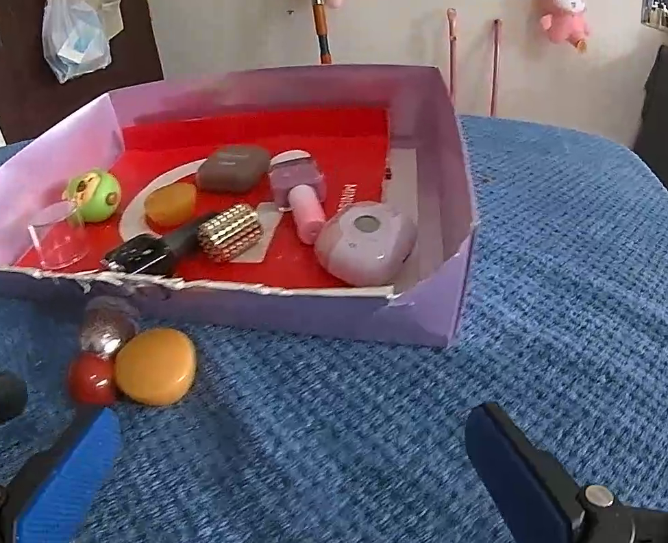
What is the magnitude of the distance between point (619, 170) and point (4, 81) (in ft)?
3.77

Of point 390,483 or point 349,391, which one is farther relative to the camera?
point 349,391

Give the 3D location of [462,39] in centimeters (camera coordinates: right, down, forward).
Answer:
(42.0, -73.0, 114.3)

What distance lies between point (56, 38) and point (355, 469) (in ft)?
3.72

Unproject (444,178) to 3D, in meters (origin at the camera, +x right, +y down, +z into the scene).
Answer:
(0.071, -0.059, 0.257)

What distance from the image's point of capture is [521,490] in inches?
2.99

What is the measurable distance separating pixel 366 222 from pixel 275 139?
0.556 ft

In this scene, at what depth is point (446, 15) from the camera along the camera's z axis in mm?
1104

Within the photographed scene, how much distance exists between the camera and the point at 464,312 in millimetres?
197

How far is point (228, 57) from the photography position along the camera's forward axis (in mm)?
1321

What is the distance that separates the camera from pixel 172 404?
0.541 ft

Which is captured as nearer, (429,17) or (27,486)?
(27,486)

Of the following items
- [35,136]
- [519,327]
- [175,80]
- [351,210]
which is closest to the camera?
[519,327]

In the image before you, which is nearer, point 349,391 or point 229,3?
point 349,391

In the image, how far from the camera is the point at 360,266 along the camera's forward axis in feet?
0.65

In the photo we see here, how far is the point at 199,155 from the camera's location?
34.2cm

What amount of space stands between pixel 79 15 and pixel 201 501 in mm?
1150

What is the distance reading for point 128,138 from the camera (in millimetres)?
356

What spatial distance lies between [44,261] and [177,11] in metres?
1.39

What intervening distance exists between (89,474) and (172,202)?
0.21 m

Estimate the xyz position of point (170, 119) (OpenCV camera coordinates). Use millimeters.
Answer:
(-147, -142, 348)

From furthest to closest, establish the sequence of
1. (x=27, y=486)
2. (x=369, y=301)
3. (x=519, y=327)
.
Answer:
(x=519, y=327)
(x=369, y=301)
(x=27, y=486)

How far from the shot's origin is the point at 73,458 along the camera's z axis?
2.92 inches
